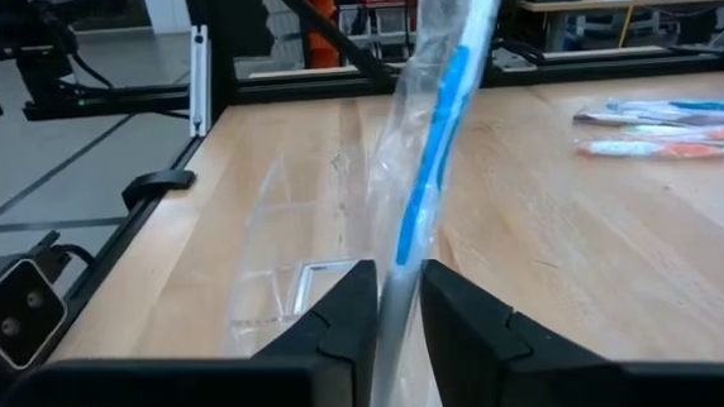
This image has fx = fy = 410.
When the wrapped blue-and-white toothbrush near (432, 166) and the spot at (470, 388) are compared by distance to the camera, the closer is the spot at (470, 388).
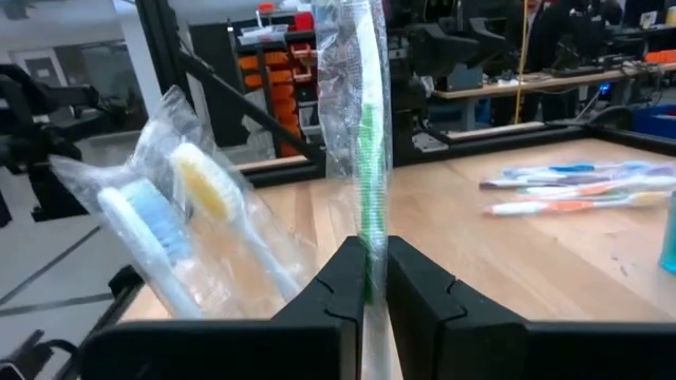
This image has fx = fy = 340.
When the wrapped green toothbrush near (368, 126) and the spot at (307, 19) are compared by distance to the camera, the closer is the wrapped green toothbrush near (368, 126).
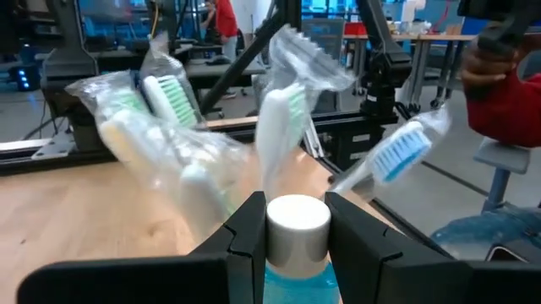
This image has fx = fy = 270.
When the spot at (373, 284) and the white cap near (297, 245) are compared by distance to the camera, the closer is the spot at (373, 284).
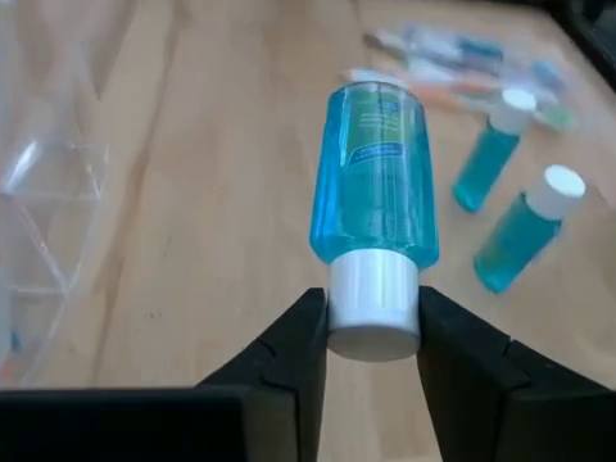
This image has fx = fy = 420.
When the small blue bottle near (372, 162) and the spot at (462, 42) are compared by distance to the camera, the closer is the small blue bottle near (372, 162).
